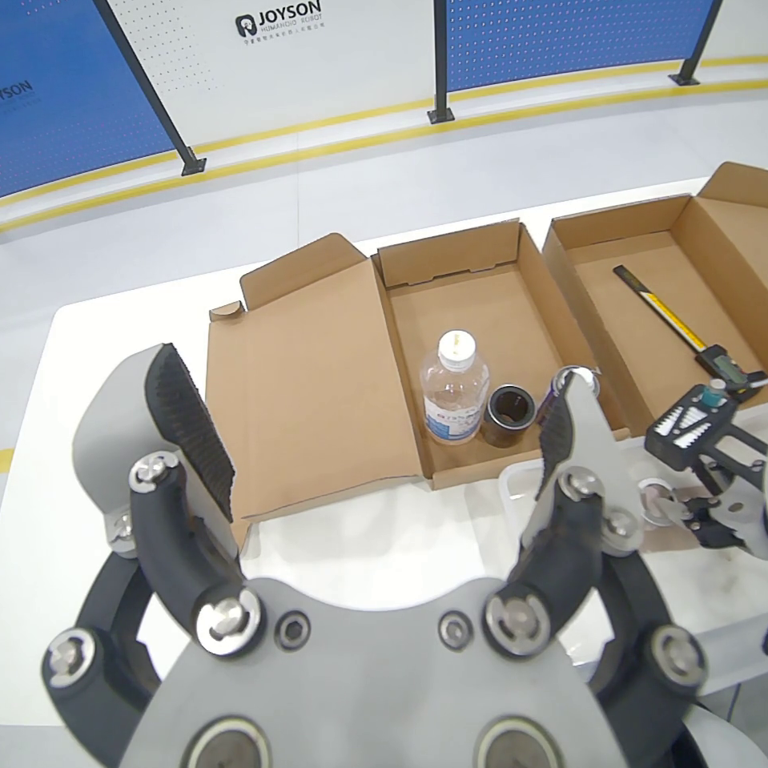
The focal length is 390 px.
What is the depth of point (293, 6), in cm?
168.4
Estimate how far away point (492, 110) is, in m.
2.193
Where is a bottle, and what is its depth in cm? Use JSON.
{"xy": [456, 375], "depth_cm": 33.5}
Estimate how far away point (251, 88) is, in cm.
197.1
